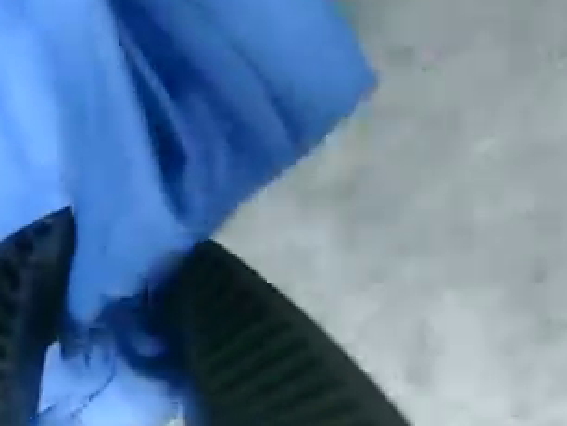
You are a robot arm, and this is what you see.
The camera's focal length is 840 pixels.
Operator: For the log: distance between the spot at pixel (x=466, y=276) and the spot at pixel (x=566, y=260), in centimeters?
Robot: Around 1.9 centimeters, point to point.
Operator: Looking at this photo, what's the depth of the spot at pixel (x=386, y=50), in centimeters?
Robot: Somewhere near 16.6 centimeters.
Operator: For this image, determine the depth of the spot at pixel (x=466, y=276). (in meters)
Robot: Looks like 0.178 meters.
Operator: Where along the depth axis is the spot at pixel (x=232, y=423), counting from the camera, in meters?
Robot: The camera is 0.093 meters from the spot at pixel (x=232, y=423).
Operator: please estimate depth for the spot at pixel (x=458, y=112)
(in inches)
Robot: It's about 6.6 inches away.
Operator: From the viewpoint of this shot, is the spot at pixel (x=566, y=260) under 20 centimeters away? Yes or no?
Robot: yes
